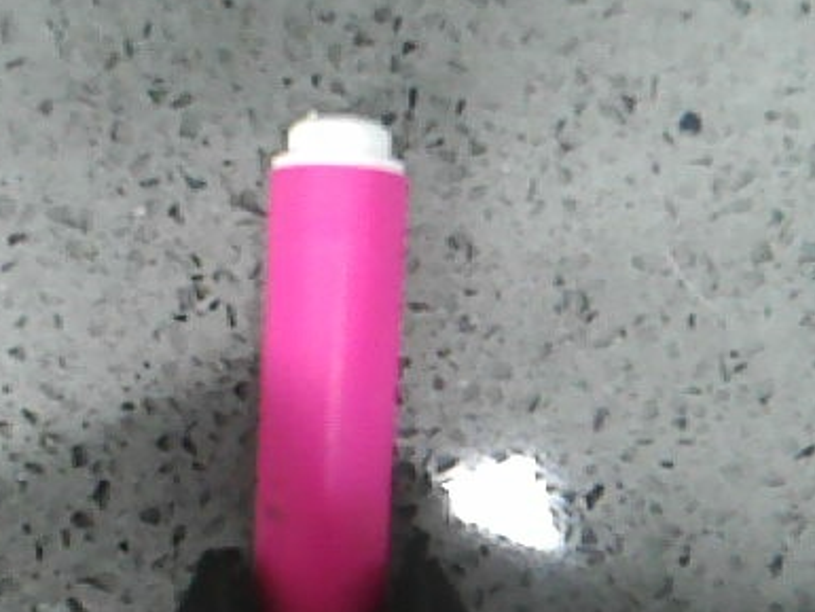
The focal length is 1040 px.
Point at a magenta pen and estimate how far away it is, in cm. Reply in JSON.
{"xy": [335, 185], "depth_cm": 10.1}
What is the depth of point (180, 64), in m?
0.125
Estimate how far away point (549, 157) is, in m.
0.127
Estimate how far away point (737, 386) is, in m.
0.129
